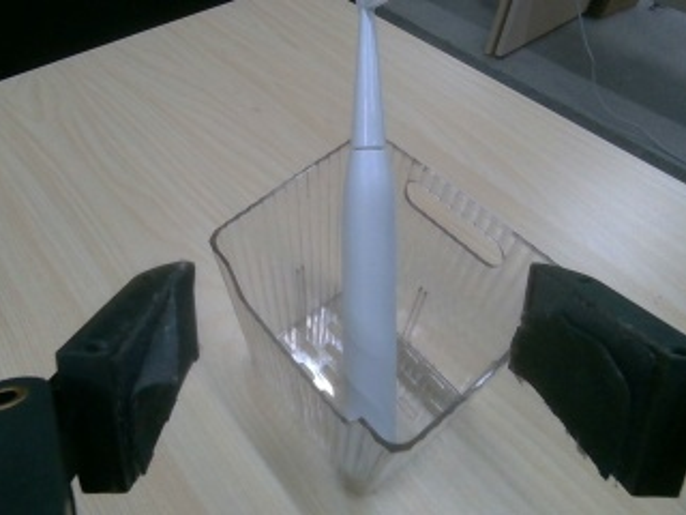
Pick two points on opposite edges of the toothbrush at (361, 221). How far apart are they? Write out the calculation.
Real span: about 2.1 cm
Edges: (344, 221), (393, 221)
Span in the image = 393 - 344 = 49 px
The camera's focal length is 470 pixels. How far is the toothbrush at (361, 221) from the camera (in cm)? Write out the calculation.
Depth = focal length * real span / span in the image = 470 * 2.1 / 49 = 20.1 cm
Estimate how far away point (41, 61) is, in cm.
53.1
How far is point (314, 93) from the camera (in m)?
0.416
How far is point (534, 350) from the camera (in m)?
0.094
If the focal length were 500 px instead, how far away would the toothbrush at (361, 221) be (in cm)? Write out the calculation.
Depth = focal length * real span / span in the image = 500 * 2.1 / 49 = 21.4 cm
